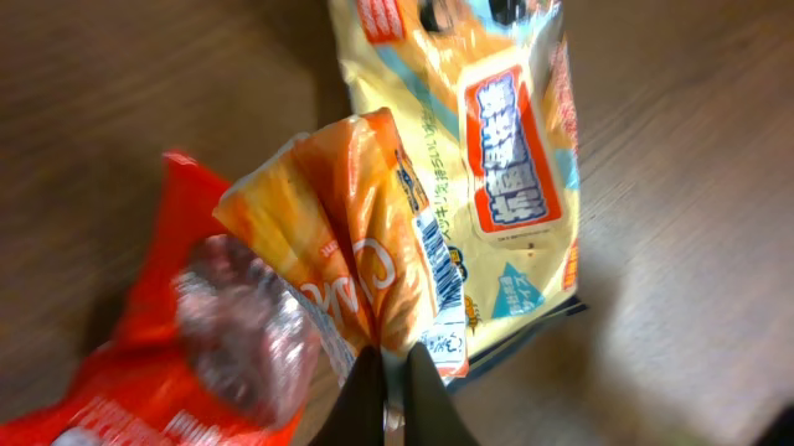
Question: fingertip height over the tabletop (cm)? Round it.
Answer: Approximately 13 centimetres

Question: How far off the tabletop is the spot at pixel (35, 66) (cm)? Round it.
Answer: Approximately 0 centimetres

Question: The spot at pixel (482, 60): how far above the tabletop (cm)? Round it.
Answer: Approximately 4 centimetres

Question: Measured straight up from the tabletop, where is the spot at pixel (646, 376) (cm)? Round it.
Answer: Approximately 0 centimetres

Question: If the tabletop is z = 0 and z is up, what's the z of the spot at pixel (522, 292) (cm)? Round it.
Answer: Approximately 5 centimetres

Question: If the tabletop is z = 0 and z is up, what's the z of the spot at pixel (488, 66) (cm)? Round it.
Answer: Approximately 4 centimetres

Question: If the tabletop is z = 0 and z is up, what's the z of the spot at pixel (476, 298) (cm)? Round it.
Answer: Approximately 4 centimetres

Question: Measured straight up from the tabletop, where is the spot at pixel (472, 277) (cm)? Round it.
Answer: Approximately 4 centimetres

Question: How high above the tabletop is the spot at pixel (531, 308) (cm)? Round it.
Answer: Approximately 5 centimetres

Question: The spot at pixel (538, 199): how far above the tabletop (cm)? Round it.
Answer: Approximately 4 centimetres

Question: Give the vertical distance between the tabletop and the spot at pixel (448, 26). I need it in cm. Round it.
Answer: Approximately 5 centimetres

